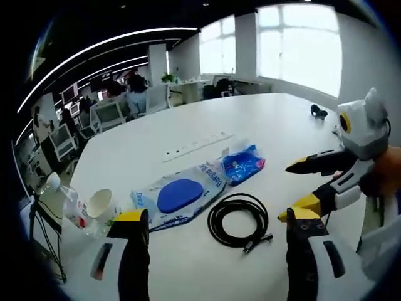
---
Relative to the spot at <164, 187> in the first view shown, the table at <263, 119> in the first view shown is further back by 37 cm.
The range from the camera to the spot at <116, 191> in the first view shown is 29 cm.
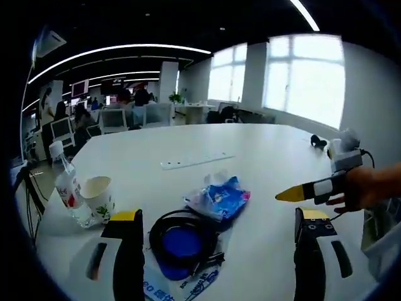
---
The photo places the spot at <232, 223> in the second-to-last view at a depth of 23 cm.
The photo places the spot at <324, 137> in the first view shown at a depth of 51 cm.
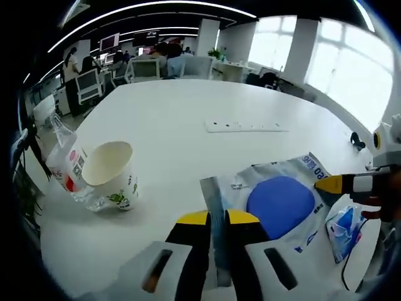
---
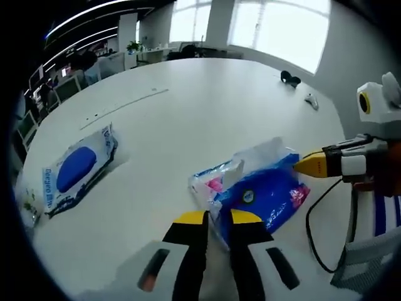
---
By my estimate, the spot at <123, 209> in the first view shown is 25 cm from the camera.
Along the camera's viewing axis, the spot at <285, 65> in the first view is 180 cm out.
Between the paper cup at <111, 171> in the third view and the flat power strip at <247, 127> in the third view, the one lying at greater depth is the flat power strip.
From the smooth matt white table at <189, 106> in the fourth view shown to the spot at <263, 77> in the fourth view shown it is 62 cm.
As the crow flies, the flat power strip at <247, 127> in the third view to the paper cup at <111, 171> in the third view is 34 cm.
